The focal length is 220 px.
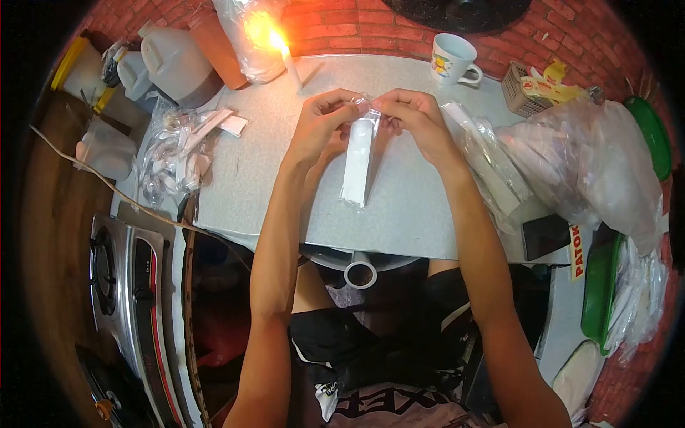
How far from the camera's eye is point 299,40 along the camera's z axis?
0.362 metres

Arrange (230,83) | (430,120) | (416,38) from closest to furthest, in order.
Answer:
(430,120), (416,38), (230,83)

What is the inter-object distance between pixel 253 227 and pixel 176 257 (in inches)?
8.32

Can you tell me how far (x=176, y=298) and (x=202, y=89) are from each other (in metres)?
0.475

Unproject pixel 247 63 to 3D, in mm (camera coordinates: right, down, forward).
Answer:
(-217, -322, 330)

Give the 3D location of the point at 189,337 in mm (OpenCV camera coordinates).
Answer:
(-359, 261, 329)

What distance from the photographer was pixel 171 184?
1.106 feet

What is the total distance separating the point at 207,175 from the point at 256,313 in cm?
29.4

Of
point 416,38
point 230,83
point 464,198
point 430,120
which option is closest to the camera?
point 430,120

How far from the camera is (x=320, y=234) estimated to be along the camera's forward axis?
1.149ft

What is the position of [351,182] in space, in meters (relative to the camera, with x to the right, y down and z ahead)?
(-0.002, -0.056, 0.329)

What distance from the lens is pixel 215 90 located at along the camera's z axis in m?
0.386

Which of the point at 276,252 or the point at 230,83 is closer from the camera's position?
the point at 276,252

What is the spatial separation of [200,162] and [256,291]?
0.941 feet

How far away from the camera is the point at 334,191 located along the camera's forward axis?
1.170 feet

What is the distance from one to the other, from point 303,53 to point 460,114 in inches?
15.09

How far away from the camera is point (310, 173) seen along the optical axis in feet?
1.165

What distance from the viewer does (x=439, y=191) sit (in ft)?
1.140

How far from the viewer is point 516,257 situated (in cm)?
32.3

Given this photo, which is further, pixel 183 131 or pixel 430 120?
pixel 183 131

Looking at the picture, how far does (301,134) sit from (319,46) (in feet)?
1.004

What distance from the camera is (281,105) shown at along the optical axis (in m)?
0.391

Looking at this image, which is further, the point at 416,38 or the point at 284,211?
the point at 416,38
